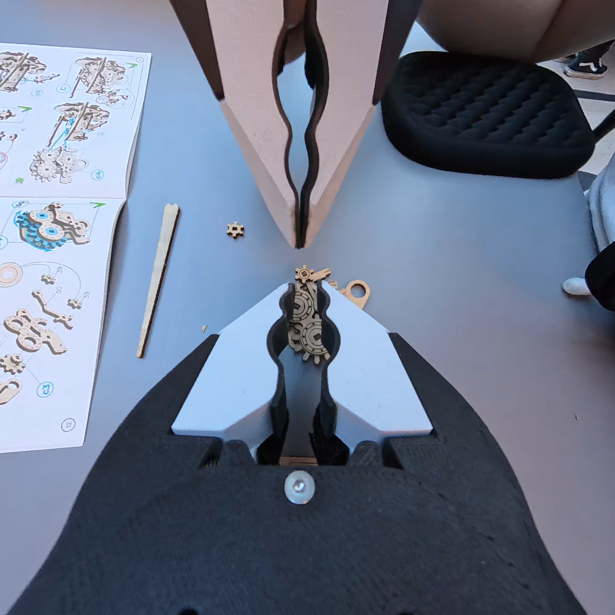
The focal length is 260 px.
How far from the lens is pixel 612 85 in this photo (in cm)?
148.4

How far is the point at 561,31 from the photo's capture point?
0.22 meters

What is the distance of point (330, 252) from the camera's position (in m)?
0.18

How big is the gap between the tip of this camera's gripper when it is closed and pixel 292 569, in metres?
0.12

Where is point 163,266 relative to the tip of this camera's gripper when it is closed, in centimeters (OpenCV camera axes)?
(-9.1, -1.2, 1.1)

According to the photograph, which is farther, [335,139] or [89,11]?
[89,11]

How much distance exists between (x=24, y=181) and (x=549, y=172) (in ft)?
1.30

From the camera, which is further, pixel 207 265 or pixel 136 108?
pixel 136 108

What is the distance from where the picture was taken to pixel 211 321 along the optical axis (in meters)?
0.16

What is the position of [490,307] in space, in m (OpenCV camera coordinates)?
(0.127, 0.000, 0.179)

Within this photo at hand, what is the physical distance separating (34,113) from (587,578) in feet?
1.49

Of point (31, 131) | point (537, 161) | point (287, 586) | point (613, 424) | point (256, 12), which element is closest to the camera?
point (287, 586)

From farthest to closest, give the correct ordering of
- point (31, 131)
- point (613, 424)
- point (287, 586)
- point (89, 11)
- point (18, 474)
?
1. point (89, 11)
2. point (31, 131)
3. point (613, 424)
4. point (18, 474)
5. point (287, 586)

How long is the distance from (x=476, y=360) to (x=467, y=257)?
75 millimetres

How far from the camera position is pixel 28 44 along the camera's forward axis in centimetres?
21.4

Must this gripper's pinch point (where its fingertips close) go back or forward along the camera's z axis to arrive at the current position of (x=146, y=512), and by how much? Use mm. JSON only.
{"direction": "back", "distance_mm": 106}

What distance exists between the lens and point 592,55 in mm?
1418

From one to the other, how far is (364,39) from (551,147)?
214 mm

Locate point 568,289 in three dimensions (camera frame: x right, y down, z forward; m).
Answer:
(0.187, -0.013, 0.185)

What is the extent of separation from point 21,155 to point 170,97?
0.11m

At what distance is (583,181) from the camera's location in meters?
0.23

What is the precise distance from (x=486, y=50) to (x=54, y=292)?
15.54 inches

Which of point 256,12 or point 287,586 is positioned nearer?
point 287,586

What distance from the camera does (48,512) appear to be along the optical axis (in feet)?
0.40

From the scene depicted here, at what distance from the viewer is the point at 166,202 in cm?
18.1

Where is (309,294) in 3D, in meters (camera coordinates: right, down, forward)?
(0.001, -0.008, 0.166)

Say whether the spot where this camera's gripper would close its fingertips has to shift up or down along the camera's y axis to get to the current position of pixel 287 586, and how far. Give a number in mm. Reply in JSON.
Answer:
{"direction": "down", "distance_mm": 57}
